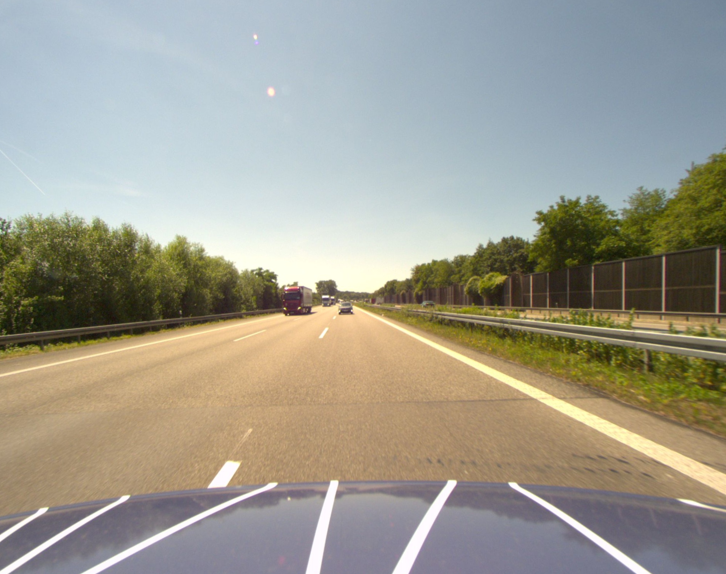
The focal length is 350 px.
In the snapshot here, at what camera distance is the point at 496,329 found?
1213 centimetres

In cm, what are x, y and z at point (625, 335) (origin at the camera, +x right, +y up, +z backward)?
(514, -100, -733)

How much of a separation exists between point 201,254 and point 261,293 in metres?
26.2

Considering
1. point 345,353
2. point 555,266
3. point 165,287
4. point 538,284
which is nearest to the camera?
point 345,353

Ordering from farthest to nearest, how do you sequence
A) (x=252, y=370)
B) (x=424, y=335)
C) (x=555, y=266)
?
(x=555, y=266) → (x=424, y=335) → (x=252, y=370)

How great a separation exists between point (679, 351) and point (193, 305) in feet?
109

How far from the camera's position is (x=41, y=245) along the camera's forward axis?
1808cm

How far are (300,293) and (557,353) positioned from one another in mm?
40921

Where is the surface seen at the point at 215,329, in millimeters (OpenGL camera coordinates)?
(-10351, -2987, -23133)

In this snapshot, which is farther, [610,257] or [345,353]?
[610,257]

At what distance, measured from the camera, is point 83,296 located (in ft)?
61.5

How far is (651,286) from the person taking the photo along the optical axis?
31.5 meters

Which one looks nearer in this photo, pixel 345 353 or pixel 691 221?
pixel 345 353

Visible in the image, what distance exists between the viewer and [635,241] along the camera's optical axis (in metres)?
40.1

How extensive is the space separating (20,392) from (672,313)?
35.3 meters

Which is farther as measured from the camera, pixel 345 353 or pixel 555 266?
pixel 555 266

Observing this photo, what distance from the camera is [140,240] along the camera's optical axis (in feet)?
73.3

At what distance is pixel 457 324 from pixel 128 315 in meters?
21.2

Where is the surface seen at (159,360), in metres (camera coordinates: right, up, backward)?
(-6.40, -2.32, -10.25)

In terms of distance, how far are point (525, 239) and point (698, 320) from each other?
41271 millimetres

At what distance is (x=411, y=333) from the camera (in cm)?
1666

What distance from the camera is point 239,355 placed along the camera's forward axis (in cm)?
1095

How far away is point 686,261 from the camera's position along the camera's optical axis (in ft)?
93.9
